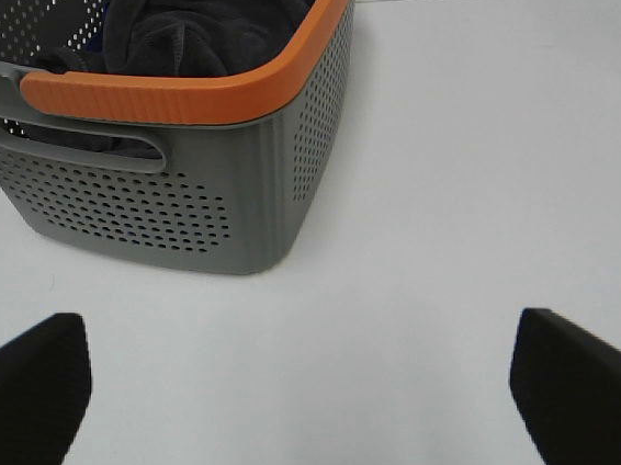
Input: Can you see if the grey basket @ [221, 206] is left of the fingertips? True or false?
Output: True.
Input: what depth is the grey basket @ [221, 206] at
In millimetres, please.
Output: About 352 millimetres from the camera.
